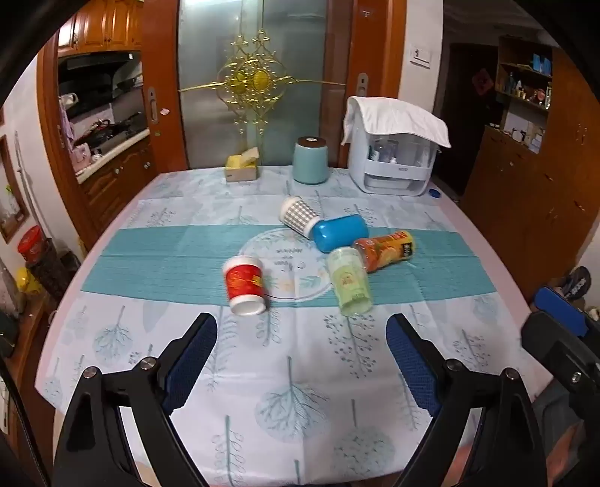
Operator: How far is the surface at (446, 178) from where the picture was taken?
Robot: around 236.7 centimeters
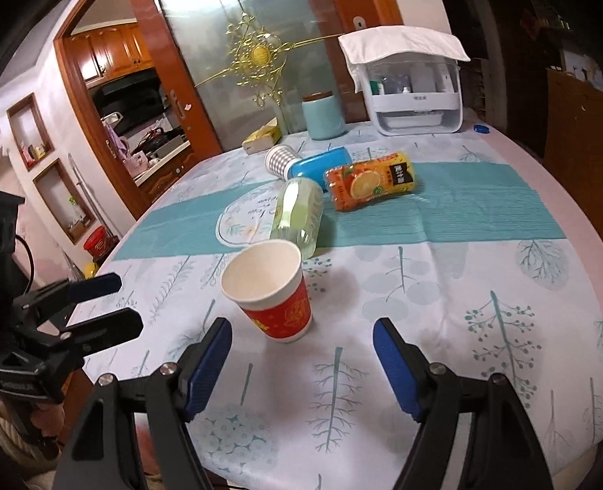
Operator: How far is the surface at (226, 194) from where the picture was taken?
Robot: around 52.8 centimeters
